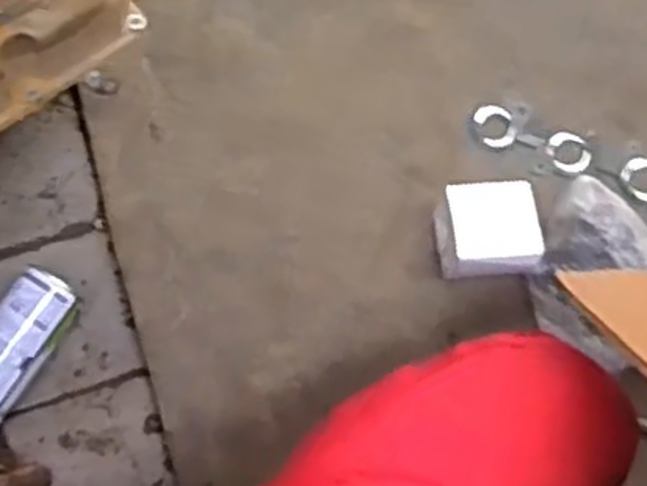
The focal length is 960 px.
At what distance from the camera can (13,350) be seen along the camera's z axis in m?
0.854

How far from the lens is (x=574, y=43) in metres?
1.028

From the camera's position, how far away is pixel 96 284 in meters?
0.926

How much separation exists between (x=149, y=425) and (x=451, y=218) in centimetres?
33.7

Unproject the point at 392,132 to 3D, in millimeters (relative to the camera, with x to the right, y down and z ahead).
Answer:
(69, -113, 988)

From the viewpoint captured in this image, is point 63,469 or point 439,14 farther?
point 439,14

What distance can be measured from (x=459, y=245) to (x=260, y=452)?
0.258 metres

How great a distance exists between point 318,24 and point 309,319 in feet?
1.028

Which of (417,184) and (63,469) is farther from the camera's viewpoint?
(417,184)

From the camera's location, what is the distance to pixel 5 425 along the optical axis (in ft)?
2.916

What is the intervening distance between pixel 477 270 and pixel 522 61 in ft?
0.830

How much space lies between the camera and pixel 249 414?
888 millimetres

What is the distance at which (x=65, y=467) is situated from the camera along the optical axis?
0.884 m

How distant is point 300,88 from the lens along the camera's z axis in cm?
97.6

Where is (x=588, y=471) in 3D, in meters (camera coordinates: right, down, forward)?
(0.161, 0.139, 0.632)

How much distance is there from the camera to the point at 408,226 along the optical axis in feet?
3.173

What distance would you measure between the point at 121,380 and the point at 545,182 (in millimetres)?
459

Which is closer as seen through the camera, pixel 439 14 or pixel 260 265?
pixel 260 265

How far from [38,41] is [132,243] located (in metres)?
0.309

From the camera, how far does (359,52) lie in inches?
39.49

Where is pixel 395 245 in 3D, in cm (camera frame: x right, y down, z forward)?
(6.9, 0.2, 96.1)
